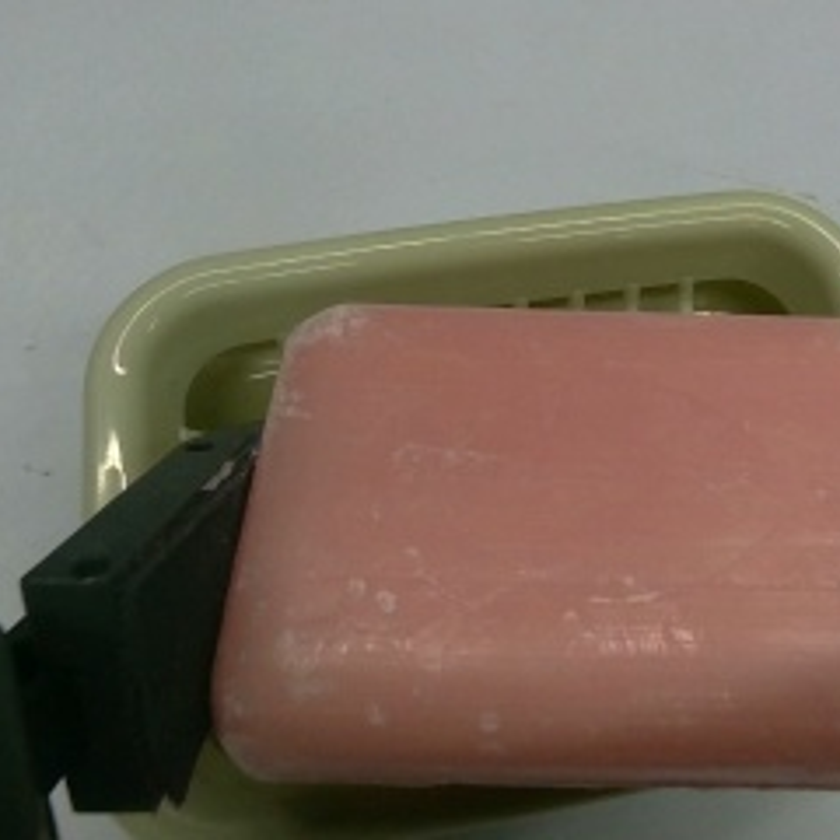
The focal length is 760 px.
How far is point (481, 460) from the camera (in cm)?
7.7
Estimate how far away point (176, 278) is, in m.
0.11
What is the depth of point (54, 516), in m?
0.13
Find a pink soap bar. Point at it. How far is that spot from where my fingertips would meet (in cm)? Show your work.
Where the fingertips would meet: at (576, 470), depth ~ 11.4 cm
Pink soap bar: at (607, 568), depth ~ 7.1 cm
Forward = object depth - fingertip depth = 7.1 - 11.4 = -4.3 cm
Right of the fingertips ~ -0.1 cm
Down from the fingertips ~ 0.6 cm
Distance = sqrt(forward**2 + right**2 + down**2) = sqrt((-4.3)**2 + (-0.1)**2 + 0.6**2) = 4.3 cm
